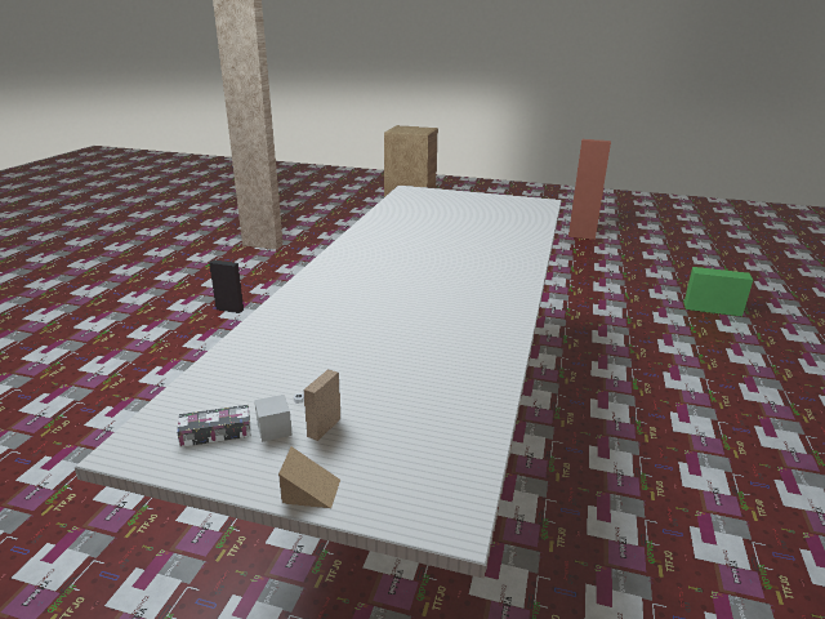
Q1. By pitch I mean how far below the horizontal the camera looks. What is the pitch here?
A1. approximately 27°

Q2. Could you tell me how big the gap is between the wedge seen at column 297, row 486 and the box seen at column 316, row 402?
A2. approximately 0.088 m

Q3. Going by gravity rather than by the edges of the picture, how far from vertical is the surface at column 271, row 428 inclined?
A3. approximately 0°

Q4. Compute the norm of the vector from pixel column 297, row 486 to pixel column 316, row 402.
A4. approximately 0.161 m

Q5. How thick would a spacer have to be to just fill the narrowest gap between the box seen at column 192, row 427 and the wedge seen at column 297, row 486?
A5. approximately 0.134 m

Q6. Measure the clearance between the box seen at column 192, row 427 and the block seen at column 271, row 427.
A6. approximately 0.012 m

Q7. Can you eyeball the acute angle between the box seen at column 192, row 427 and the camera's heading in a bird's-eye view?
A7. approximately 74°

